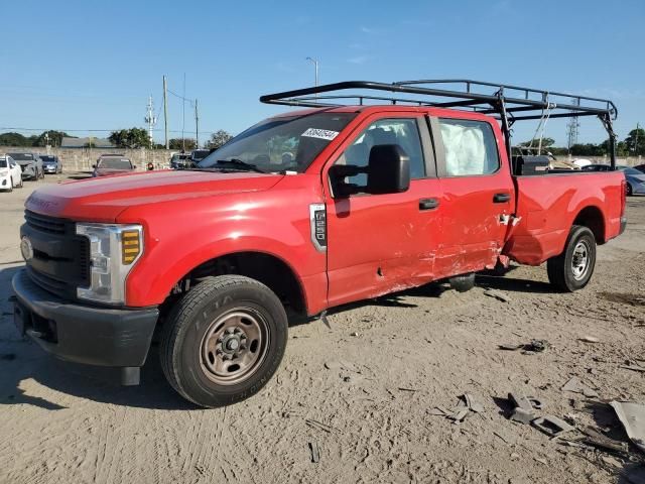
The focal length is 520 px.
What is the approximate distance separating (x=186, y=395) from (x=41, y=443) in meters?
0.81

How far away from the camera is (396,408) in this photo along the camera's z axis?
3324 mm

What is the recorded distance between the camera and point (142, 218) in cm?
293

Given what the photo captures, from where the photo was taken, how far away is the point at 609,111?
6984 mm

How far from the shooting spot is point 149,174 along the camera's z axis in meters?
4.01

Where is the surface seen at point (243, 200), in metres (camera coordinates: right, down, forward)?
(-0.50, -0.26, 3.30)

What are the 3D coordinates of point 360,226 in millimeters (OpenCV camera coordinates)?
(280, -116, 3881)

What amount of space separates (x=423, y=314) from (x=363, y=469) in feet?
8.84

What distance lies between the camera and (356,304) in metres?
5.48

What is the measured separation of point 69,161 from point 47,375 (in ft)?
175

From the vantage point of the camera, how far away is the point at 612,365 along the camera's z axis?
405 cm

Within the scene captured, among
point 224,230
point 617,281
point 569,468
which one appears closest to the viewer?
point 569,468

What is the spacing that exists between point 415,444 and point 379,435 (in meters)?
0.21

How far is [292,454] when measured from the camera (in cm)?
284

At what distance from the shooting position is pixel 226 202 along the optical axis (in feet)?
10.6

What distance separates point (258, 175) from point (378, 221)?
993 millimetres

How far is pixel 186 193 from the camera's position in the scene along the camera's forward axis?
321 cm

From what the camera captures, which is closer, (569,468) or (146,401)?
(569,468)

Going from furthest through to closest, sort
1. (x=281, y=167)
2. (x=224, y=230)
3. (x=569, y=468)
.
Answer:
(x=281, y=167), (x=224, y=230), (x=569, y=468)

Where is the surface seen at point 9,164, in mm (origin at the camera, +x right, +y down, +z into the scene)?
(-12403, -3056, 20734)

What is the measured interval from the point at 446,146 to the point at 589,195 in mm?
2465

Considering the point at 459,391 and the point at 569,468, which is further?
the point at 459,391
